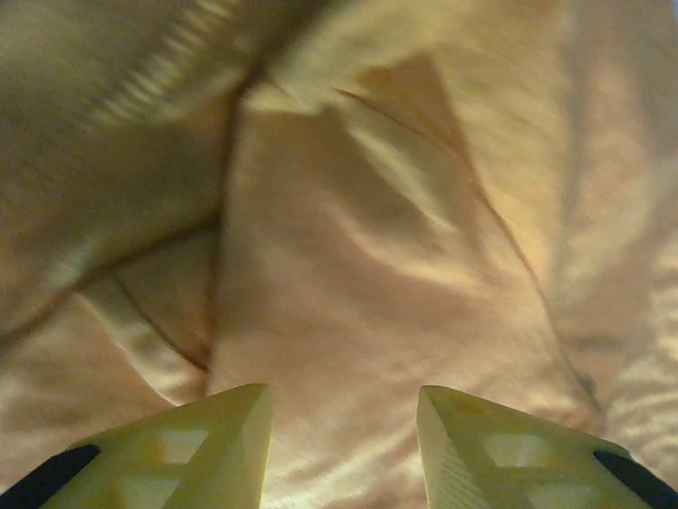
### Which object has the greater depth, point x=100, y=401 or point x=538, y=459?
point x=100, y=401

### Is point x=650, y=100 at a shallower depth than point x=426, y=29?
No.

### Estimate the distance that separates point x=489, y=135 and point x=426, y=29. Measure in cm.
3.8

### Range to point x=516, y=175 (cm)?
13.2

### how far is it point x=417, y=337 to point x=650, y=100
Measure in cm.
12.1

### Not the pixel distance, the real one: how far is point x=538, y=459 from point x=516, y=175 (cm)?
9.1

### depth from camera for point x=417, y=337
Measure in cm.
15.4

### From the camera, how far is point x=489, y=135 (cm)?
12.2

